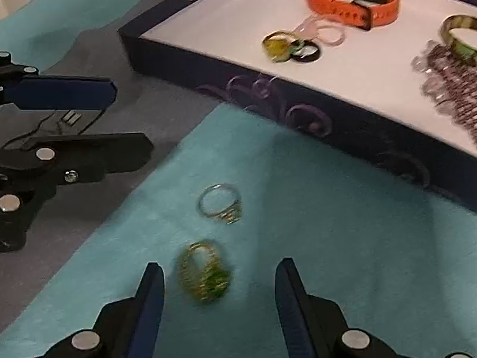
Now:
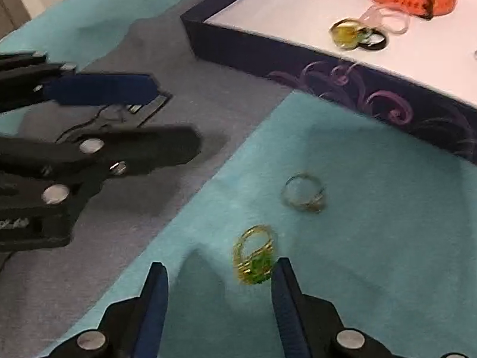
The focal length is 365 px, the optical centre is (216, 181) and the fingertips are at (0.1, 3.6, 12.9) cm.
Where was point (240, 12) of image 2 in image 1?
[176, 26]
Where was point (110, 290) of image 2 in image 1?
[38, 297]
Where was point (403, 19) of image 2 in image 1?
[340, 31]
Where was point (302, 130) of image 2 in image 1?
[221, 144]
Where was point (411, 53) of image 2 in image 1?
[345, 64]
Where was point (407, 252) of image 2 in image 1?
[319, 264]
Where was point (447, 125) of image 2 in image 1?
[368, 138]
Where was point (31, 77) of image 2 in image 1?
out of view
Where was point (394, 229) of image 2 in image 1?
[306, 240]
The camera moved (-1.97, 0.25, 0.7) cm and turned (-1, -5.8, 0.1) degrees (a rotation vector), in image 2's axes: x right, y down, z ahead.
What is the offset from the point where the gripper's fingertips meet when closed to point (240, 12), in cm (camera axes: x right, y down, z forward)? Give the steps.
In image 1: (176, 26)
Lens distortion: too large to triangulate
Estimated depth ~ 24.3 cm
Right of the camera ~ 1.7 cm
Down from the camera ~ -12.2 cm
From the fingertips = (right, down, depth) - fingertips = (1.7, -12.2, 24.3) - (0.1, 3.6, 12.9) = (1.6, -15.8, 11.4) cm
Between the fingers? no
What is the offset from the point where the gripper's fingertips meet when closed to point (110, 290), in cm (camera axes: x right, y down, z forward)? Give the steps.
In image 1: (38, 297)
Lens distortion: too large to triangulate
Estimated depth ~ 14.5 cm
Right of the camera ~ -4.5 cm
Down from the camera ~ 4.6 cm
From the fingertips = (right, down, depth) - fingertips = (-4.5, 4.6, 14.5) - (0.1, 3.6, 12.9) = (-4.6, 1.0, 1.6) cm
Between the fingers? maybe
